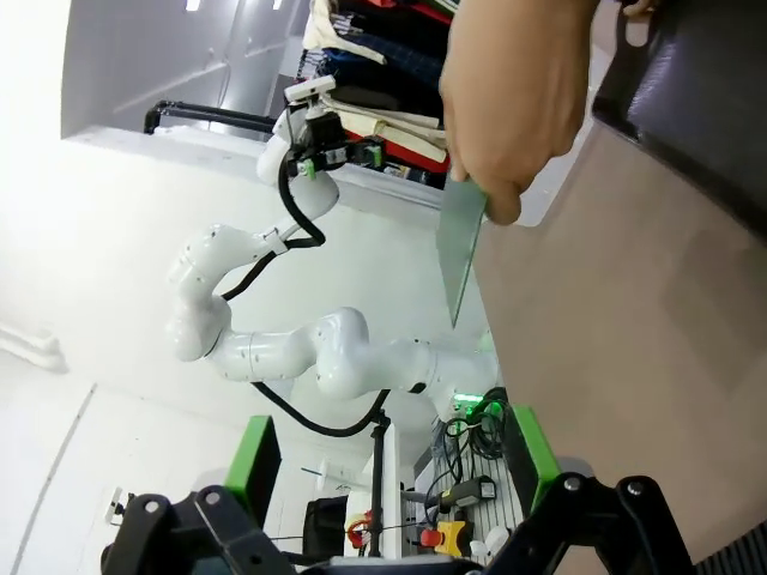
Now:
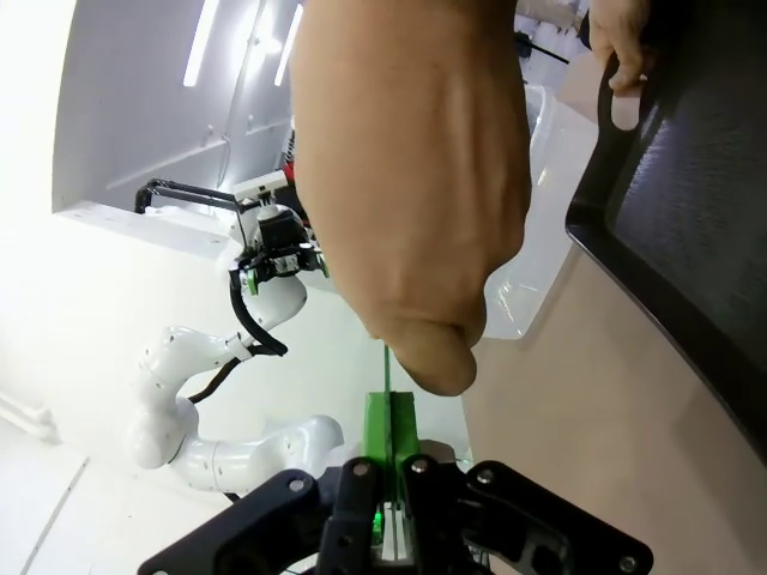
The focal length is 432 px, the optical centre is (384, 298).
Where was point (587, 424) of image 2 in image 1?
[599, 286]
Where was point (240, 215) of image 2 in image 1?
[289, 115]
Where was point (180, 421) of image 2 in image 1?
[217, 314]
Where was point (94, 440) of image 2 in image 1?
[102, 363]
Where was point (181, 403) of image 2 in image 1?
[216, 299]
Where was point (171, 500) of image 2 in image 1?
[179, 418]
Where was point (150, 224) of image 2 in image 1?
[162, 143]
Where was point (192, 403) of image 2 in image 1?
[225, 300]
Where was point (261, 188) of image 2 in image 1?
[312, 90]
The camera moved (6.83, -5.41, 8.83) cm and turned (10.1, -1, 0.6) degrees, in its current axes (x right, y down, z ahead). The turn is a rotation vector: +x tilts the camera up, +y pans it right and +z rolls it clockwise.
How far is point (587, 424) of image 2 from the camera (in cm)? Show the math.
Match in image 1: (599, 286)
Lens distortion: too large to triangulate
Estimated depth ≈ 36.5 cm
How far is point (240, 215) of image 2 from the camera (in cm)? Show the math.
Match in image 1: (289, 115)
Lens distortion: too large to triangulate
Estimated depth ≈ 60.0 cm
